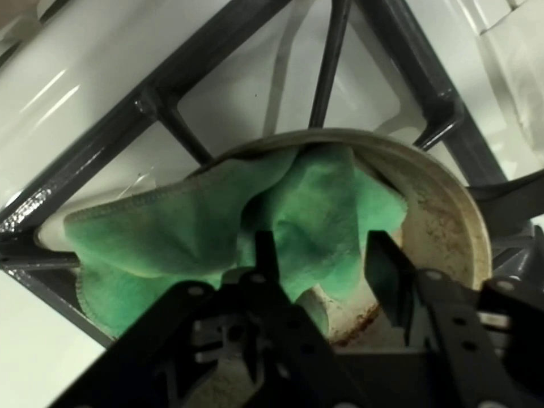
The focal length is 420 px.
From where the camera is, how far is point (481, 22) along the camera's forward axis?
23.7 centimetres

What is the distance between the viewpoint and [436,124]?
0.235 m

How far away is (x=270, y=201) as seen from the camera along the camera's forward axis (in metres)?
0.168

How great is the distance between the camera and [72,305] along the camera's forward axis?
0.239 m

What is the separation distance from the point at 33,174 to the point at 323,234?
0.159 m

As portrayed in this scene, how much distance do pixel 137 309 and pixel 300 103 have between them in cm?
16.1

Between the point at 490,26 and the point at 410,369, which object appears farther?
the point at 490,26

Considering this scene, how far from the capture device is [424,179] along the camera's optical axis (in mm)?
184

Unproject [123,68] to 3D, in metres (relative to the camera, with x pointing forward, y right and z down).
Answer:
(0.207, -0.076, -0.069)

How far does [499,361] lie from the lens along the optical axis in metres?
0.086

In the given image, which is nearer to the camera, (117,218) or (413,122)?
(117,218)

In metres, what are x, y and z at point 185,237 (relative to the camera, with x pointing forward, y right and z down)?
(0.150, -0.032, 0.012)

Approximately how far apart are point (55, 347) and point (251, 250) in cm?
17.6

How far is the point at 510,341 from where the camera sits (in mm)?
120

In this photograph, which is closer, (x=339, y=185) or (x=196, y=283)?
(x=196, y=283)

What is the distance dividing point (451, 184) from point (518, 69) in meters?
0.120

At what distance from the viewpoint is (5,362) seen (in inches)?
10.09

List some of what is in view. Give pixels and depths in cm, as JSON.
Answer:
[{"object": "green cloth", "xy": [189, 226], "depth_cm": 15.0}, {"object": "black burner grate", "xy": [93, 149], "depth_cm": 21.7}]
